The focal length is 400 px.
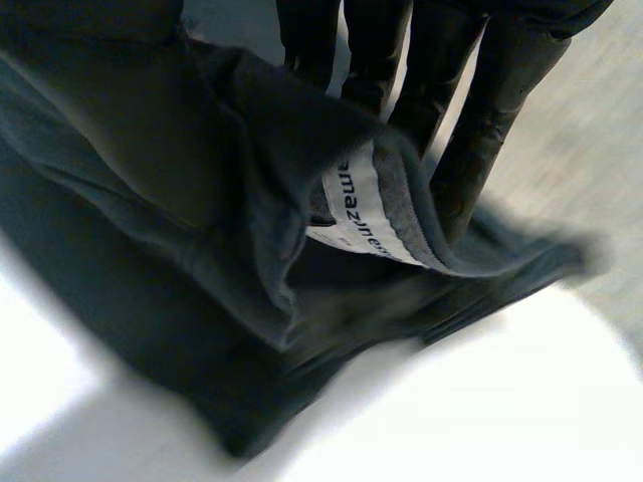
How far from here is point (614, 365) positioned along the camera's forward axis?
45.2cm

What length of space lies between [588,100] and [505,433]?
453 millimetres

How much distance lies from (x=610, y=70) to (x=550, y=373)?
38.7 cm

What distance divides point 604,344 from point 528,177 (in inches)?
9.36

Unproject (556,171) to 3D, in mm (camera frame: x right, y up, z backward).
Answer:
(328, 92, -542)

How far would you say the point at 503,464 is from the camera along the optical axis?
0.229 meters

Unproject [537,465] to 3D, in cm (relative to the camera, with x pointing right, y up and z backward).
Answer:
(13.6, -14.1, -24.3)

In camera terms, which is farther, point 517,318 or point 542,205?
point 542,205

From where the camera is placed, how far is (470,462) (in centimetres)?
21.7

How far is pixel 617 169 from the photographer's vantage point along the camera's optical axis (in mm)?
511

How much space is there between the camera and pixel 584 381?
1.223ft

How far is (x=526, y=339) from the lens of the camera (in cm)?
36.8

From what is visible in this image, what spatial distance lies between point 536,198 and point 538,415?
36.7cm

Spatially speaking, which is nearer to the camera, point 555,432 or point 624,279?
point 555,432

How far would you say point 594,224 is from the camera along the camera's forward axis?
0.541m

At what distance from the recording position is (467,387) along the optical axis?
0.264 metres
